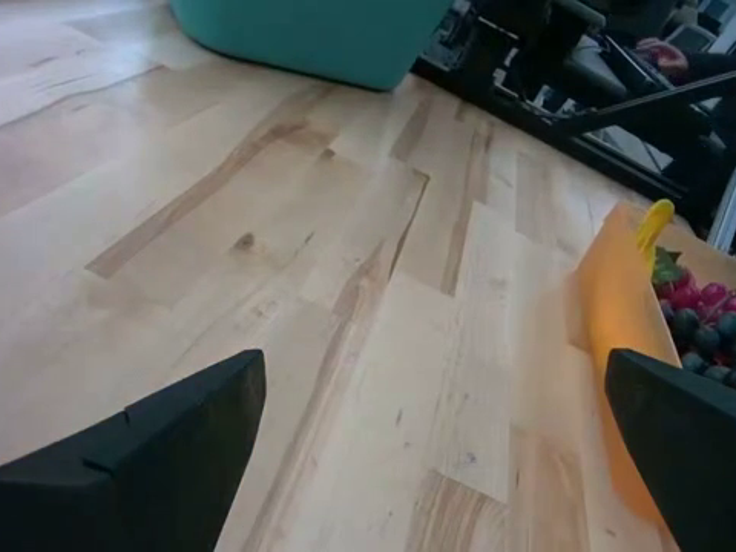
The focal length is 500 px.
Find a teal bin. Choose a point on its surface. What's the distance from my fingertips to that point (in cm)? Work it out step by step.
Where the fingertips would meet: pixel (441, 367), depth ≈ 11.0 cm
Teal bin: pixel (351, 40), depth ≈ 47.5 cm
Forward = object depth - fingertip depth = 47.5 - 11.0 = 36.5 cm
Right of the fingertips ≈ -5.2 cm
Down from the fingertips ≈ -25.0 cm
Total distance = sqrt(forward^2 + right^2 + down^2) = sqrt(36.5^2 + (-5.2)^2 + (-25.0)^2) = 44.5 cm
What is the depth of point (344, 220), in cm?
33.9
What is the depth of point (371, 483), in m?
0.204
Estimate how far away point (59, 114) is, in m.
0.294
